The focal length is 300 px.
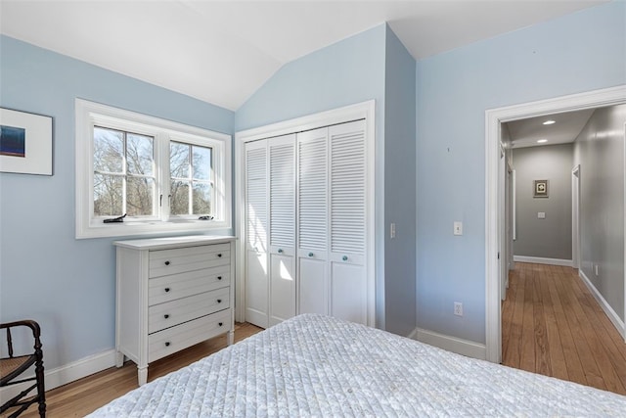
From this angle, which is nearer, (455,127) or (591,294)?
(455,127)

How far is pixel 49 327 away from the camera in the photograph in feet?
6.63

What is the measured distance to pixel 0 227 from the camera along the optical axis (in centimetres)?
183

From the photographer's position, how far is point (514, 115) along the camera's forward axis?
2.27 metres

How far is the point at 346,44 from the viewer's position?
2.42 m

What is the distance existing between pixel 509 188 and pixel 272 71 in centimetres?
469

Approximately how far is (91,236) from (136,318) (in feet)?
2.25

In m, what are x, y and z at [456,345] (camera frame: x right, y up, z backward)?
(1.19, -1.13, -2.51)

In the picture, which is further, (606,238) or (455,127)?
(606,238)

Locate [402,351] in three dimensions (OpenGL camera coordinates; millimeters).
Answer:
(378, -604, -1273)

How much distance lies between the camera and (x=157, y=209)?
2711 mm

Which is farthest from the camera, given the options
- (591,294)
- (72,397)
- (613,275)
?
(591,294)

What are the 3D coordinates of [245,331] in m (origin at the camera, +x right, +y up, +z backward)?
(-0.67, -1.23, -3.03)

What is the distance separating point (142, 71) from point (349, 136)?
68.8 inches

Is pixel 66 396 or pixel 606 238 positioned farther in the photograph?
pixel 606 238

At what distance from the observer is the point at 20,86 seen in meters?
1.90

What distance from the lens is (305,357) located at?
4.00 feet

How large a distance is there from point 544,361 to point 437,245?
1210mm

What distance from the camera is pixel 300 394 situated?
3.21 feet

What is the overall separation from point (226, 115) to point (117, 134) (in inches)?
42.2

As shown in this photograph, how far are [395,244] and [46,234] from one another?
2453 millimetres

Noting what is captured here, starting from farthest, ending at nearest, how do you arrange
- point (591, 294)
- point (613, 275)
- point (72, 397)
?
point (591, 294), point (613, 275), point (72, 397)

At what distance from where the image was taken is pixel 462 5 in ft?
6.70
